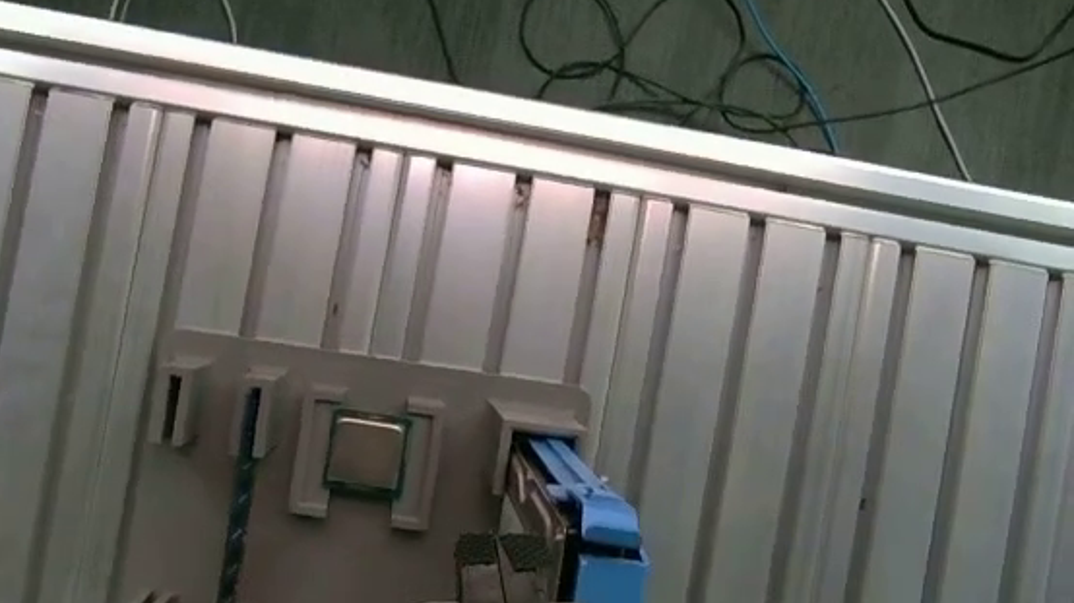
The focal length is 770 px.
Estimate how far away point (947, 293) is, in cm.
39.0
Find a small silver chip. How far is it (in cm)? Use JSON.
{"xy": [365, 441], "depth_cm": 35.4}
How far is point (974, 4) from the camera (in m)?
1.27
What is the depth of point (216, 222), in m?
0.38
